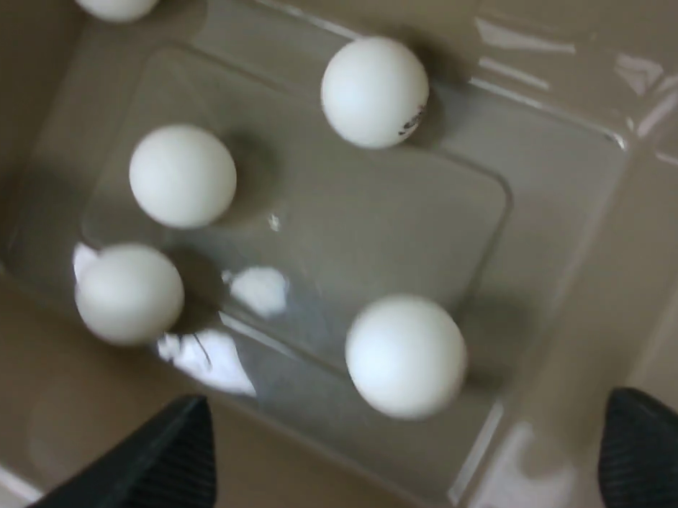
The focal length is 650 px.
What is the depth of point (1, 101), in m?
0.279
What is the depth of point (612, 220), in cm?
24.7
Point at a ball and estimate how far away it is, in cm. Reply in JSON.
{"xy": [373, 83], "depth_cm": 22.5}
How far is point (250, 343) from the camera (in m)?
0.279
